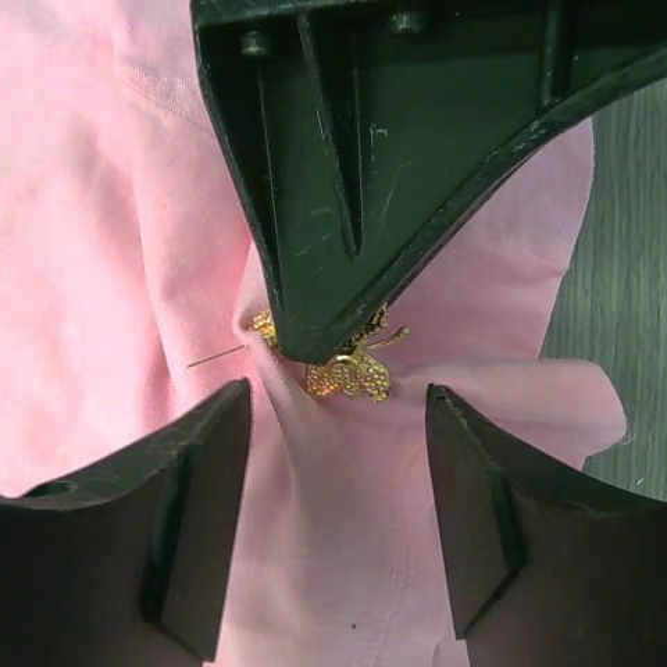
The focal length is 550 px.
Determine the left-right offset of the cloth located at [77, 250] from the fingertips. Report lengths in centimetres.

left: 9.0

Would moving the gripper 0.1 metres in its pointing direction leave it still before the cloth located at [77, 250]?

No.

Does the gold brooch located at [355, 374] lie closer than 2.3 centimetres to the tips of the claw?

Yes.

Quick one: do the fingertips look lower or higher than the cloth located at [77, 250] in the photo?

Lower.

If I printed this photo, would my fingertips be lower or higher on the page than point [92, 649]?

Higher.

